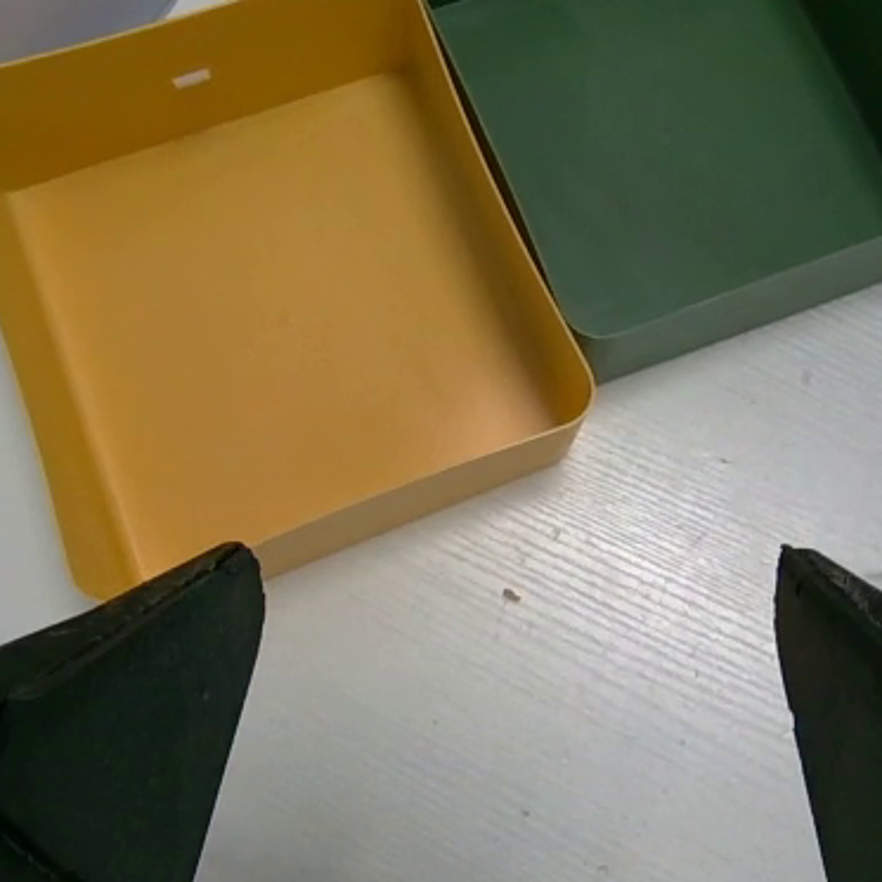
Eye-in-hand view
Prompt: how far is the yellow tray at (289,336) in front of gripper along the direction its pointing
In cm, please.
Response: 19.5 centimeters

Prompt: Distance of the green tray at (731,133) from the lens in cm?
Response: 41.4 centimeters

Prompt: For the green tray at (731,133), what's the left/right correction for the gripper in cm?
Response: right 8.6 centimeters

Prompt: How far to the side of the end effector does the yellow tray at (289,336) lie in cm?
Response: left 10.1 centimeters

